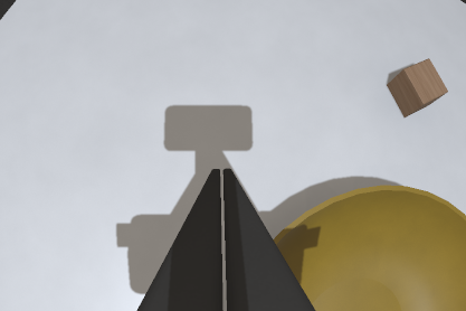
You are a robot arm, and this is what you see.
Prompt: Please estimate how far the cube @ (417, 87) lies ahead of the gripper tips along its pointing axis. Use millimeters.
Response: About 137 millimeters

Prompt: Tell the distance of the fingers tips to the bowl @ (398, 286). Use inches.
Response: About 7.7 inches

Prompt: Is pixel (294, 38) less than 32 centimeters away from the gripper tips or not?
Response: Yes

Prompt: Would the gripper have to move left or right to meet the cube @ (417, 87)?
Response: Right

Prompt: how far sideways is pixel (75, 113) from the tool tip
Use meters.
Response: 0.105 meters to the left

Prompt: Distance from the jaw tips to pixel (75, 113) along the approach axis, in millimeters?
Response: About 137 millimeters

